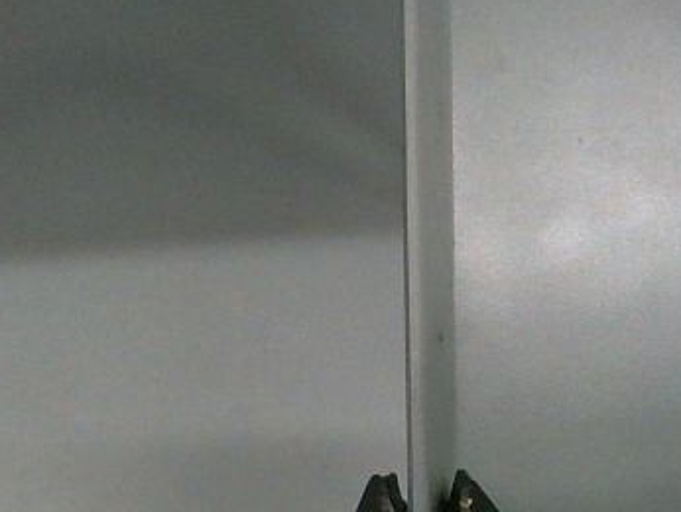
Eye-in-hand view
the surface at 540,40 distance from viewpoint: 0.12 m
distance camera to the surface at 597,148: 0.12 m
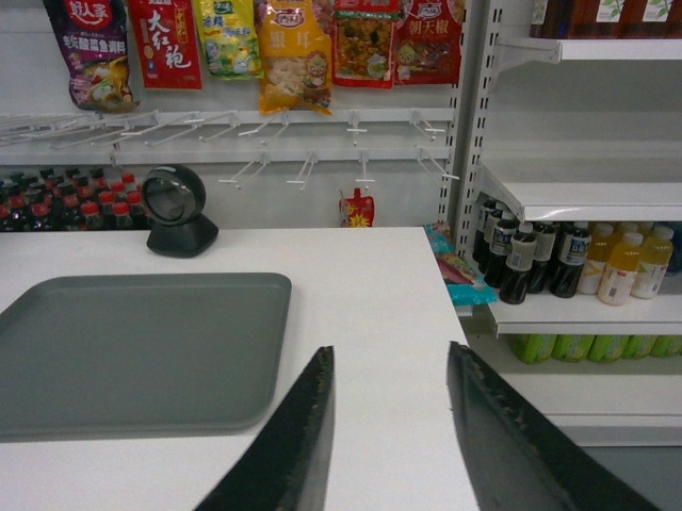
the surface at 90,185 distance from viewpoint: 1.09 m
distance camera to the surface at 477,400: 0.08 m
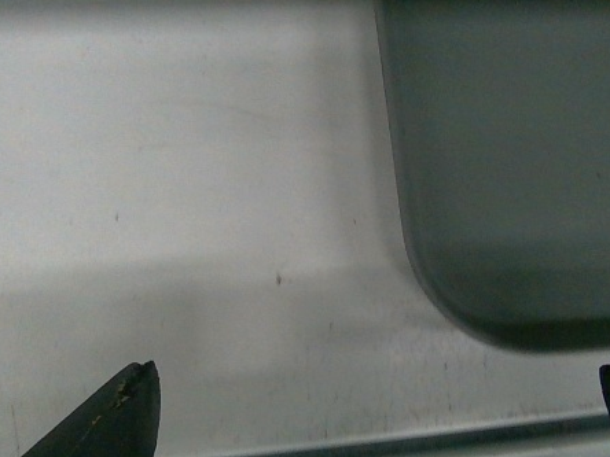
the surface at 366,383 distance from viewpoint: 0.14 m
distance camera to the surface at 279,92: 0.16 m
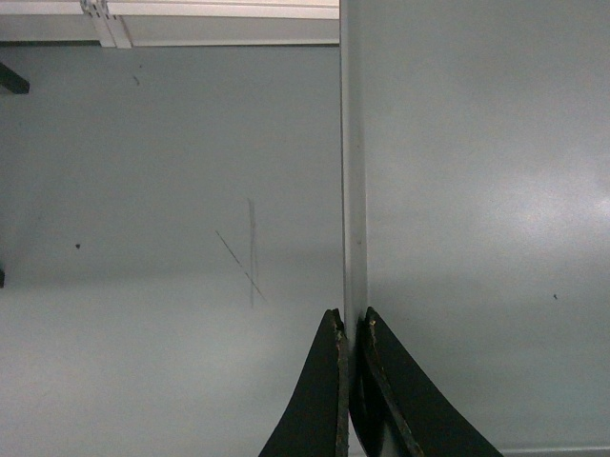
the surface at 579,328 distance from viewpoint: 0.11 m
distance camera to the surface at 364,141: 0.12 m
